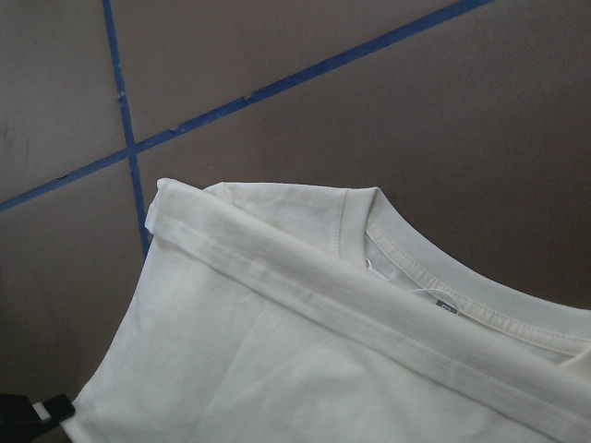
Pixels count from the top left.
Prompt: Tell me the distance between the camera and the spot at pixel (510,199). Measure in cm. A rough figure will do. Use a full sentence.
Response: The estimated depth of the spot at pixel (510,199) from the camera is 28cm.

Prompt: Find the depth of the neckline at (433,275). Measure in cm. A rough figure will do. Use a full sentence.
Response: The distance between the camera and the neckline at (433,275) comes out to 29cm.

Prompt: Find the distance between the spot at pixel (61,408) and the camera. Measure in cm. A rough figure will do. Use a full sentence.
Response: The spot at pixel (61,408) lies at roughly 38cm from the camera.

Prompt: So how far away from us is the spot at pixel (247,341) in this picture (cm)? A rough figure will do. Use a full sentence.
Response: Seen from the camera, the spot at pixel (247,341) lies at a depth of 34cm.

